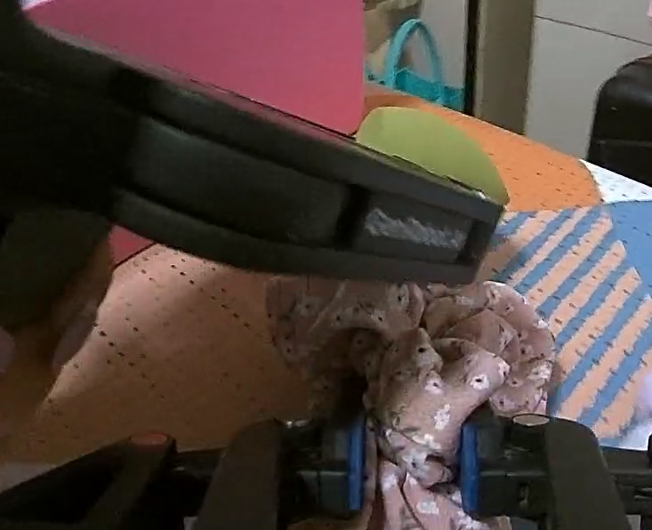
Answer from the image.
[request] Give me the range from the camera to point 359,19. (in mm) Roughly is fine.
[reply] 300 mm.
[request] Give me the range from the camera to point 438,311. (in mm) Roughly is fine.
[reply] 142 mm.
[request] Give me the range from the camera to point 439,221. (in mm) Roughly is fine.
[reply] 114 mm.
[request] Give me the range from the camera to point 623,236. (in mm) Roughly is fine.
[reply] 255 mm.
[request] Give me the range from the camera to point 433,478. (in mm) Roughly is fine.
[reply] 112 mm.
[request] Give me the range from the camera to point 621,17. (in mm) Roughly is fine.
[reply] 868 mm.
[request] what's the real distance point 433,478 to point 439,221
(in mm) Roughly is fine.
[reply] 45 mm.
